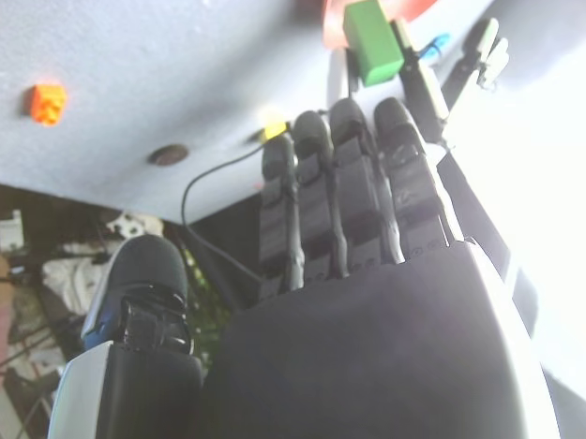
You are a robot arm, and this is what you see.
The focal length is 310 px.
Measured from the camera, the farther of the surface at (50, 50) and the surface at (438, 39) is the surface at (438, 39).
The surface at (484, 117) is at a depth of 50.2 centimeters.
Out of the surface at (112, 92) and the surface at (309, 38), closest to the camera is the surface at (112, 92).
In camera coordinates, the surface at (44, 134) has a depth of 27.4 centimeters.
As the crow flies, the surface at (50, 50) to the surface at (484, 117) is 56.0 centimeters.
